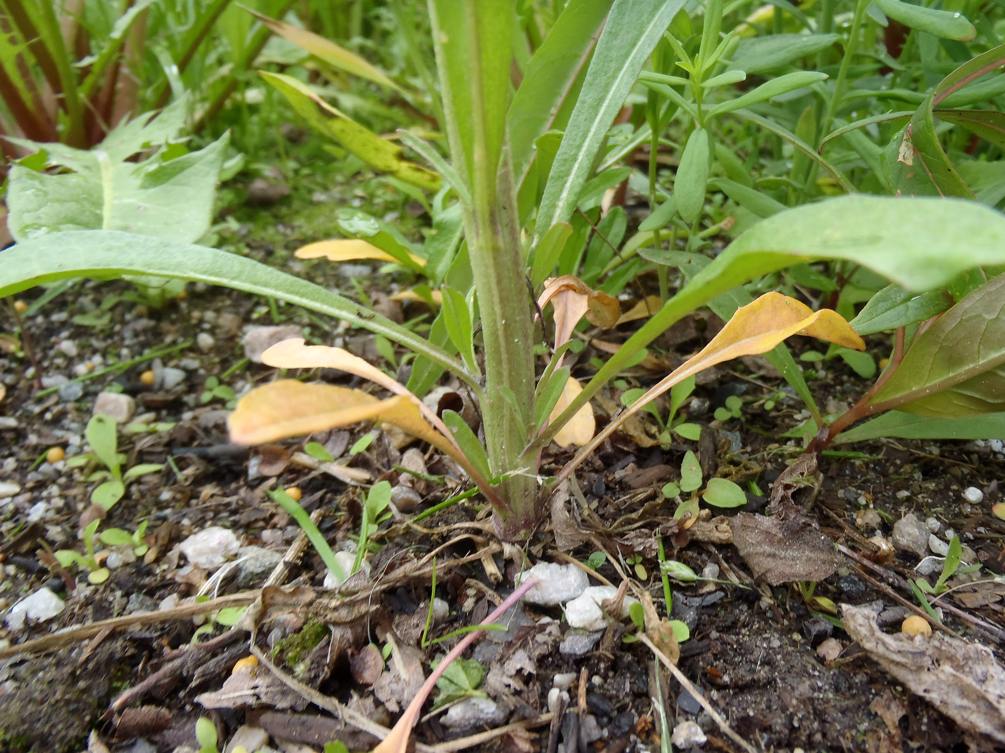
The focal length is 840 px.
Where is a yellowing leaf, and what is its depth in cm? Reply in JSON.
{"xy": [737, 343], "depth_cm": 15.3}
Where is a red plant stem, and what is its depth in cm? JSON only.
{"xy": [863, 401], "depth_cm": 17.4}
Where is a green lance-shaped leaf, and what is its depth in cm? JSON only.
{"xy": [351, 133], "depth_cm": 21.7}
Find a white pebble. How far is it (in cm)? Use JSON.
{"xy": [555, 583], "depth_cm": 16.2}
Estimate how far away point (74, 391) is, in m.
0.222
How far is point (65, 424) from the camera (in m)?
0.214
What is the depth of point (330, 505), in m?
0.191
